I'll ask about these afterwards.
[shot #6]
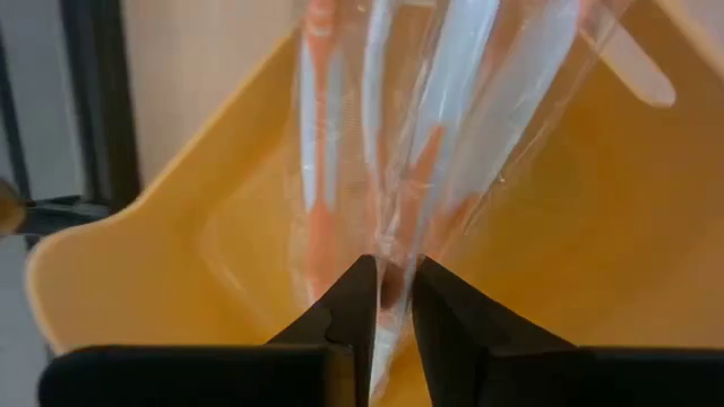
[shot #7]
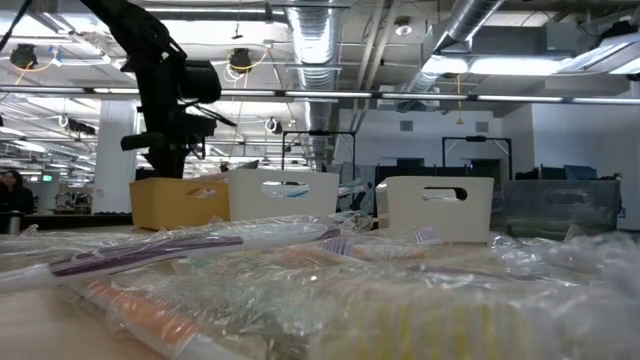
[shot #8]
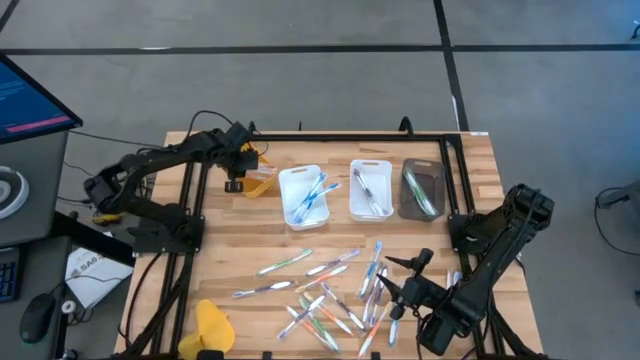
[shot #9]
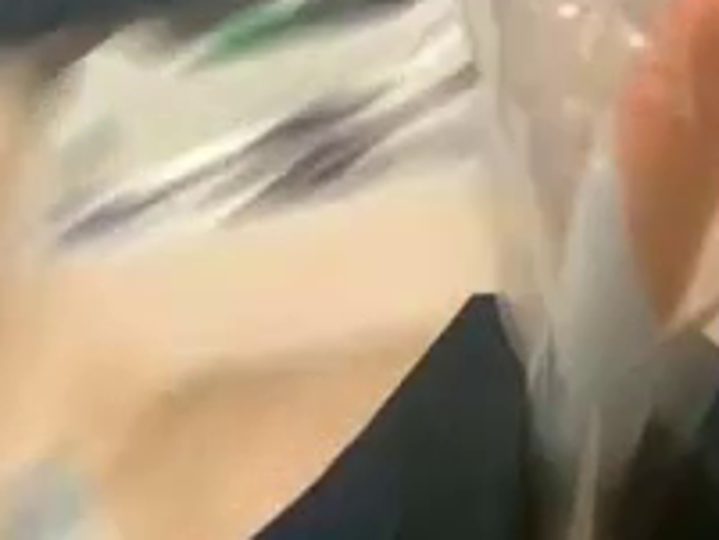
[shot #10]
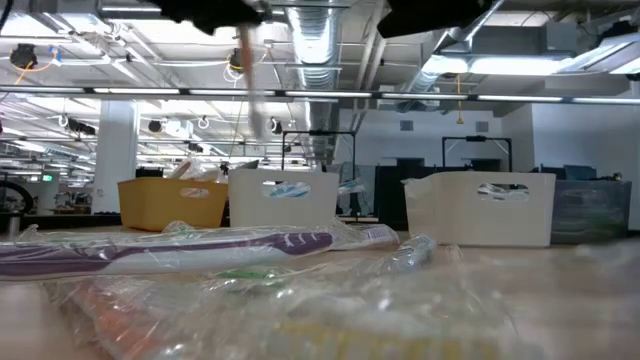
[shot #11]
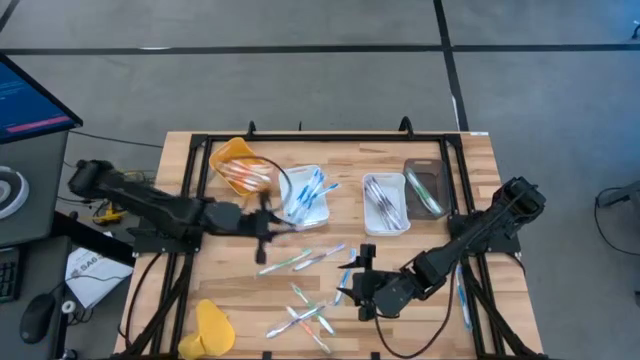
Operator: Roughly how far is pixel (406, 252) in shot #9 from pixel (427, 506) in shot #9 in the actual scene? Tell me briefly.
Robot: About 13.0 inches, straight-line.
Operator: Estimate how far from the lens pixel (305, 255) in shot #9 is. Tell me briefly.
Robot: Looks like 15.8 inches.
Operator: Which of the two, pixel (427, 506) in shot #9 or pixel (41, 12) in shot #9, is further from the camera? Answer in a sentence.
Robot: The farther one is pixel (41, 12) in shot #9.
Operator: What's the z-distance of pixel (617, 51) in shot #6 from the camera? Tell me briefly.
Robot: About 5.4 inches from the camera.
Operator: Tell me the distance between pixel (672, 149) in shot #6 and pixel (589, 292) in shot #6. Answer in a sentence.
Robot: I'd say 2.6 inches.
